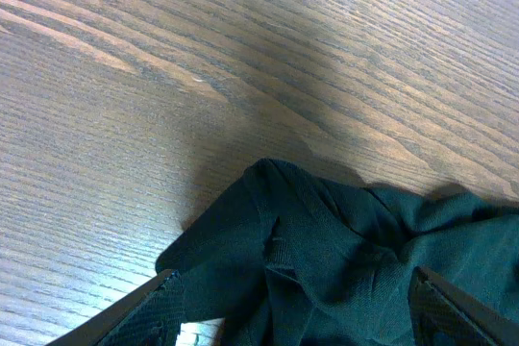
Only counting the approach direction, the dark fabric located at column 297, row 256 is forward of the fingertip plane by 3.1 inches.
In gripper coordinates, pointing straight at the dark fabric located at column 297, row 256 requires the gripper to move down.
